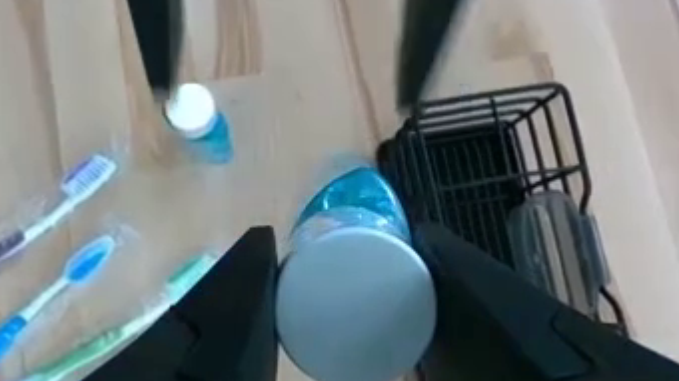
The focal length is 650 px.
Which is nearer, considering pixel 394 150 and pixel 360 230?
pixel 360 230

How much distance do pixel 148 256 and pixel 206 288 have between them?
0.307 m

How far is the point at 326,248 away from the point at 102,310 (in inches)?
12.49

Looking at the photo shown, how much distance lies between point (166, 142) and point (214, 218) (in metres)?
0.054

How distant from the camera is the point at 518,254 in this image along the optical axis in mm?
336

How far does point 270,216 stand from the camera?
38.2cm

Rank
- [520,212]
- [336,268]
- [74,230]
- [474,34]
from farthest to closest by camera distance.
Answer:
[474,34]
[74,230]
[520,212]
[336,268]

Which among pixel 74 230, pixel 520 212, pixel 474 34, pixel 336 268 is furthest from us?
pixel 474 34

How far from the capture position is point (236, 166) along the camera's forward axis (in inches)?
15.13

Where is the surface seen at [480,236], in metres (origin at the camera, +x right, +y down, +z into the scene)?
(0.080, 0.026, 0.383)

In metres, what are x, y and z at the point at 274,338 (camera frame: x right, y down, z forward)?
(-0.009, 0.019, 0.087)

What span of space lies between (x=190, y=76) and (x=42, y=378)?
0.629 ft

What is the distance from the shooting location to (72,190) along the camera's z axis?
0.367 m

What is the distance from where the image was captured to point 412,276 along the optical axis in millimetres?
86

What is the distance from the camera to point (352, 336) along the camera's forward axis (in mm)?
86

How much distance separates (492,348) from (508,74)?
0.357 m

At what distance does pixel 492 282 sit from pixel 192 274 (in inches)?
12.04

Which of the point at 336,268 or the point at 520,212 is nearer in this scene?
the point at 336,268

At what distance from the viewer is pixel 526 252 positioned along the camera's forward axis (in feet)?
1.076

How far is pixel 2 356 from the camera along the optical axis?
0.356 m

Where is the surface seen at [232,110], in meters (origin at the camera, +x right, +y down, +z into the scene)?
(-0.065, -0.049, 0.389)

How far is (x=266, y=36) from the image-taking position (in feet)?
1.304

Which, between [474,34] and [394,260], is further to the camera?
[474,34]
